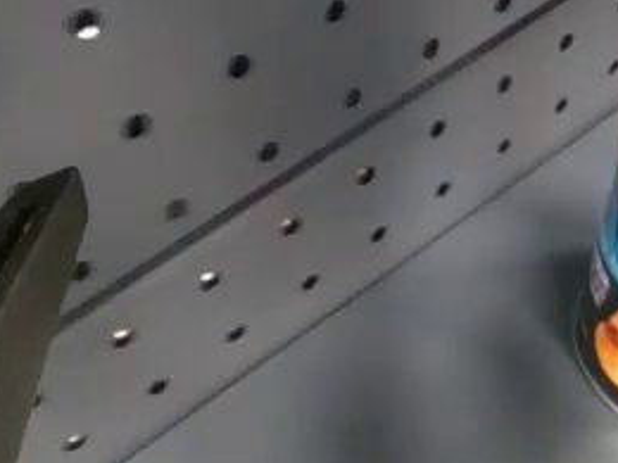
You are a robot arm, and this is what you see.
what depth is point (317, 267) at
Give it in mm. 210 mm
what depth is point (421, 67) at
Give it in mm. 195 mm
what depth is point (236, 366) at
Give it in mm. 211 mm
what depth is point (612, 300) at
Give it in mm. 179 mm
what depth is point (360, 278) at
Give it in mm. 224 mm
